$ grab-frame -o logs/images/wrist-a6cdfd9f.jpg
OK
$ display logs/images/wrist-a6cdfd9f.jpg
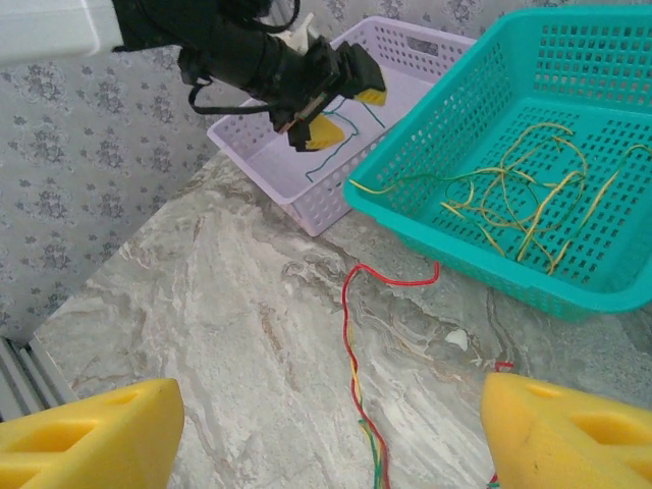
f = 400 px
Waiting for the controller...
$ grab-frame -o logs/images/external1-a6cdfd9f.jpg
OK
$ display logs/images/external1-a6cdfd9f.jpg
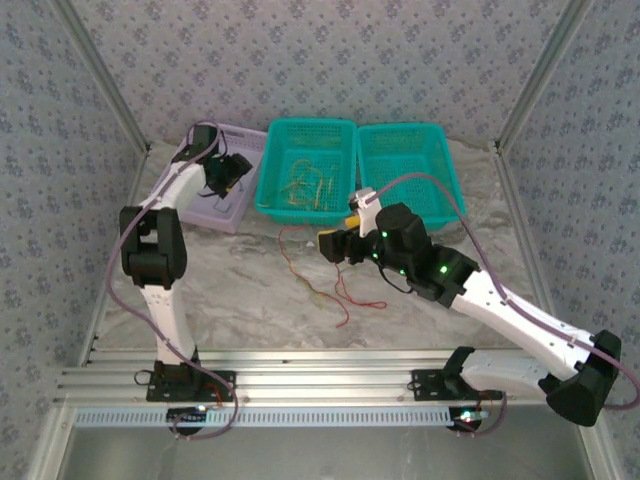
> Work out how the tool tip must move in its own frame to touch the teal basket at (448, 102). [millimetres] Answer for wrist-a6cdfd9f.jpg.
138 right; 27 up; 406 forward
